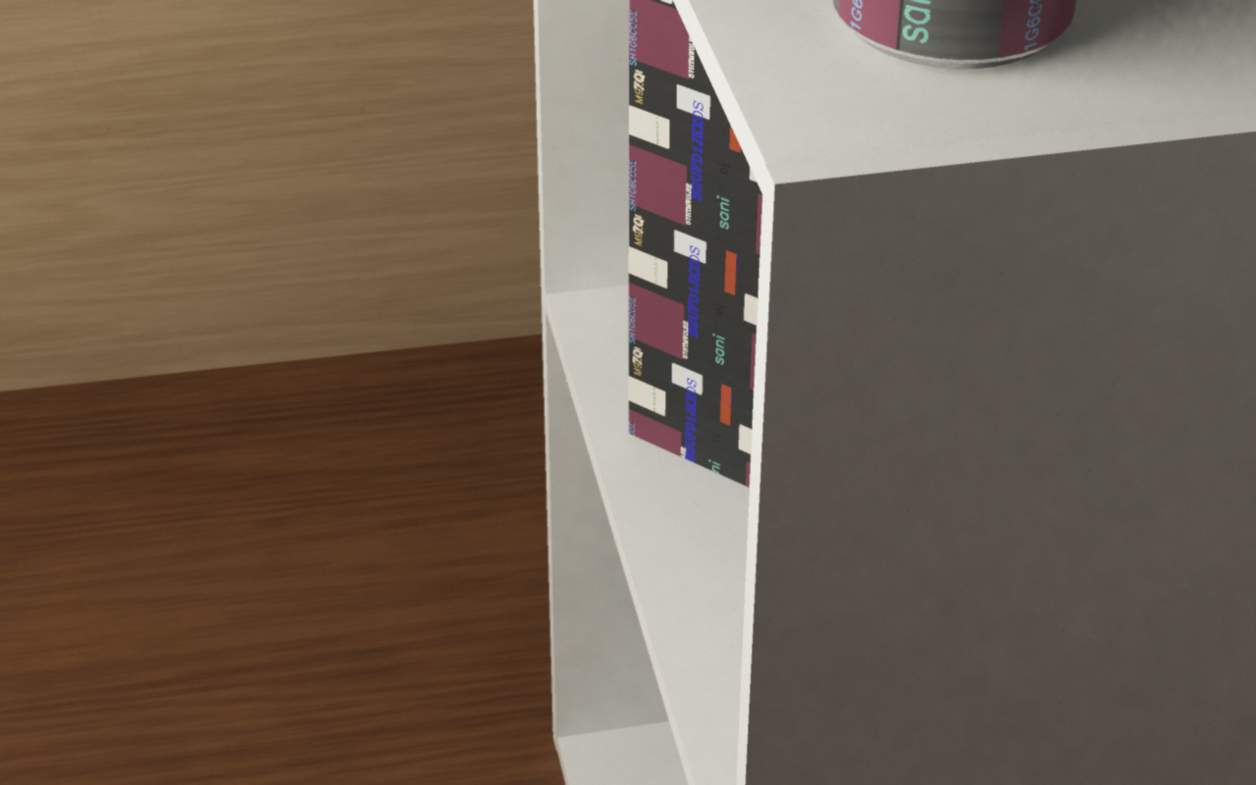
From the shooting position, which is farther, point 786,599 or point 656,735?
point 656,735

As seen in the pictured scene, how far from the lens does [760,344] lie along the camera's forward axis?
591 mm

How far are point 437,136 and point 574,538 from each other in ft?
1.209

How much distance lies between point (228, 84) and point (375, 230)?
13.7 cm

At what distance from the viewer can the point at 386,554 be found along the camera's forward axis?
1.311m

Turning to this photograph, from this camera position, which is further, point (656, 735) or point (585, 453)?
point (656, 735)

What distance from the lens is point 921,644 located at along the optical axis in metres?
0.664

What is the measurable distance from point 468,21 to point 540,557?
319mm

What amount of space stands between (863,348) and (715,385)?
0.962 feet

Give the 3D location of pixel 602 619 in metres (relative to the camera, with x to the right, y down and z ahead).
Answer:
(-0.013, 0.114, 1.138)

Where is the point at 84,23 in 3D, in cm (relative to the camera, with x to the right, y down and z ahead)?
(-31.0, -21.1, 129.0)

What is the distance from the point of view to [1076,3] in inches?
24.78

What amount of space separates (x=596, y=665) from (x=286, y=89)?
412 millimetres

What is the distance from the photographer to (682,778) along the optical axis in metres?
1.161

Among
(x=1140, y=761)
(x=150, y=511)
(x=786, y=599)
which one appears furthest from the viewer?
(x=150, y=511)

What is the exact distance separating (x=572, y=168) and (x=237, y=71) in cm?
41.9

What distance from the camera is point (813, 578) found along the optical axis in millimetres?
639

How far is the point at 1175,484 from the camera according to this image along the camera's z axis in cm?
64.5

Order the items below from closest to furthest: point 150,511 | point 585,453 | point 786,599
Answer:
point 786,599
point 585,453
point 150,511

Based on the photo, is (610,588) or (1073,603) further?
(610,588)

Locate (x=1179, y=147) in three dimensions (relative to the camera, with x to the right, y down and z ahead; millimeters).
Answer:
(140, -62, 573)

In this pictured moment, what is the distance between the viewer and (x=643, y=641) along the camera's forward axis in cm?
115.3

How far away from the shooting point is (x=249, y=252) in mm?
1403
